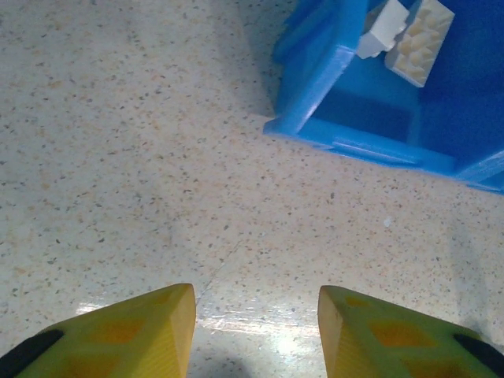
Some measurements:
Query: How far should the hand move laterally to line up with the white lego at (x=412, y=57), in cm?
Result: Around 12.1 cm right.
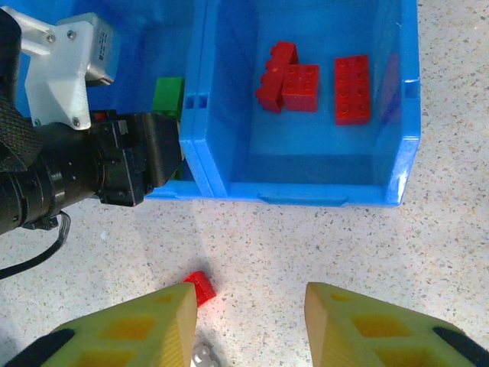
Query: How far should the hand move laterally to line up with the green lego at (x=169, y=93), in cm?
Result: Around 8.6 cm left.
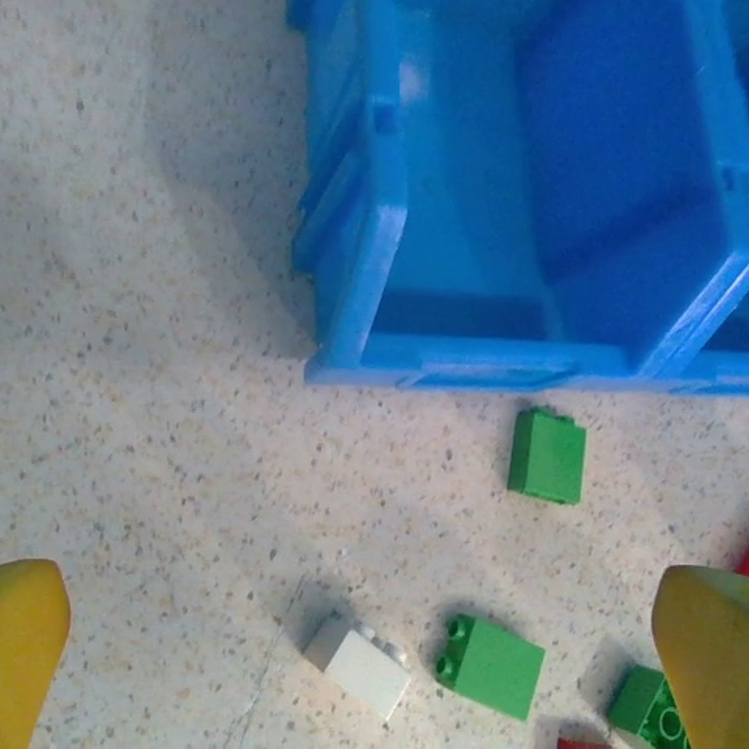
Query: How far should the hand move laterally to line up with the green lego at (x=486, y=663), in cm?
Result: Around 5.5 cm right.
